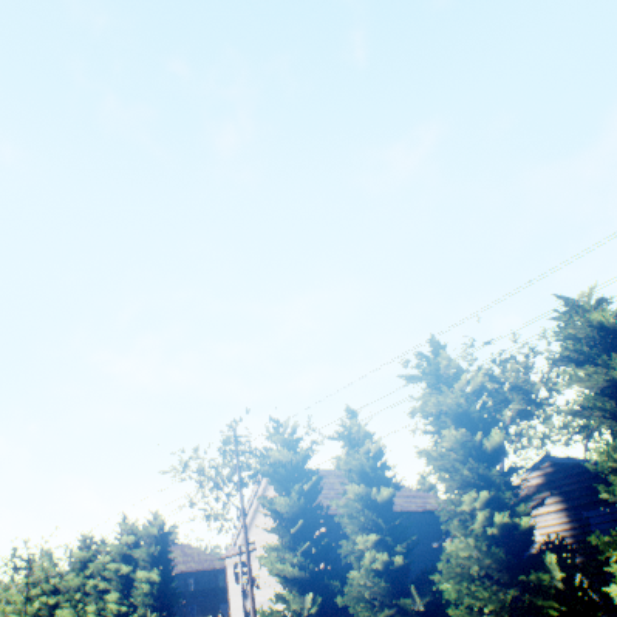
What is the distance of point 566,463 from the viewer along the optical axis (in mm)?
19850

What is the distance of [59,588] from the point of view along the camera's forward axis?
5347 centimetres

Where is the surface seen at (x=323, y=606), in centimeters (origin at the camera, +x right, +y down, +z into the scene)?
(69, 1497, 2373)

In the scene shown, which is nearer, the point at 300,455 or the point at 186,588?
the point at 300,455

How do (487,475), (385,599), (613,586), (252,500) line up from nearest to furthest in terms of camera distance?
1. (613,586)
2. (487,475)
3. (385,599)
4. (252,500)

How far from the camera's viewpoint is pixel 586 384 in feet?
52.9

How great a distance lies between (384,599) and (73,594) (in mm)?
39997

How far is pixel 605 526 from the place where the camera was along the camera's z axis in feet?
60.3

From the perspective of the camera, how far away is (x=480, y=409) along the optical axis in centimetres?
1971

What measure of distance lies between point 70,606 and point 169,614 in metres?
17.0

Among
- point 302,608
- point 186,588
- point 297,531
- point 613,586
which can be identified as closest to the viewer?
point 613,586

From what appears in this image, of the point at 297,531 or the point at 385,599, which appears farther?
the point at 297,531

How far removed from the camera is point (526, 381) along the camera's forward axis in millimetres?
41277

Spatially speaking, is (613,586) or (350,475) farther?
(350,475)

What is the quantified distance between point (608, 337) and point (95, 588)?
4589 cm

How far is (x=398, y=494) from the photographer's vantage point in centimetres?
3841

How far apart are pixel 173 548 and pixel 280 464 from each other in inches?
2231

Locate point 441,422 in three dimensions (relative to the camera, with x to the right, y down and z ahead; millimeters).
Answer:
(5182, 4742, 19778)

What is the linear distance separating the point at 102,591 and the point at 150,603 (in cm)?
1092

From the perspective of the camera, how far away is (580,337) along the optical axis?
16404mm

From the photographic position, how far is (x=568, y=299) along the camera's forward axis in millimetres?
16909

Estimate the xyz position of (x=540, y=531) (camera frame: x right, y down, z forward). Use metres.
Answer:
(9.16, 9.09, 19.96)

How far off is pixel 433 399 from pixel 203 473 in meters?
45.6
